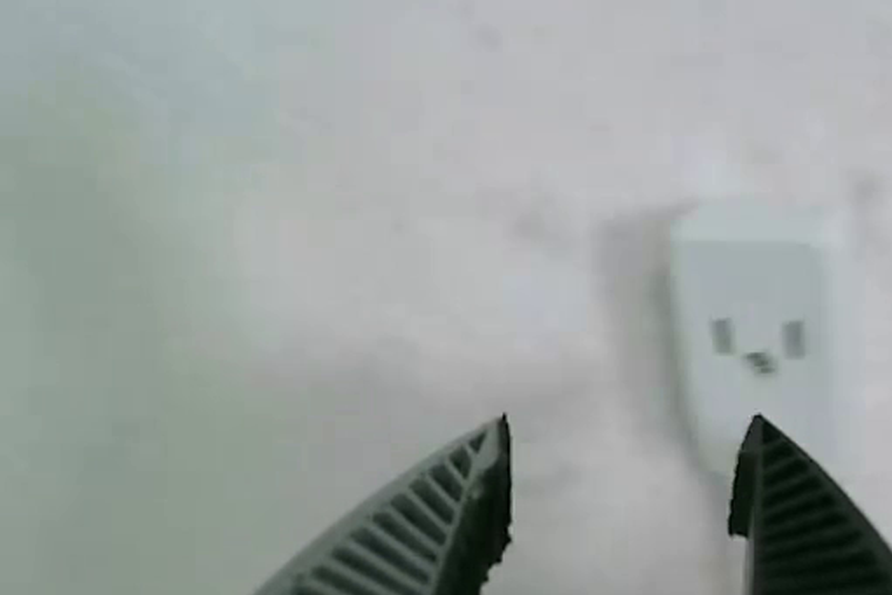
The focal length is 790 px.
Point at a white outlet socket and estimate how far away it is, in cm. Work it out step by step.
Position in the image: (754, 330)
Opposite edges: (673, 352), (831, 336)
Size in pixels = √((831 − 673)² + (352 − 336)²) = 159 px
Physical size ≈ 2.9 cm
Distance = focal length × physical size / size in pixels = 790 × 2.9 / 159 = 14.4 cm
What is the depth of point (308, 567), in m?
0.095
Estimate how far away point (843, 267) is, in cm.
14.6
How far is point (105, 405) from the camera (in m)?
0.178
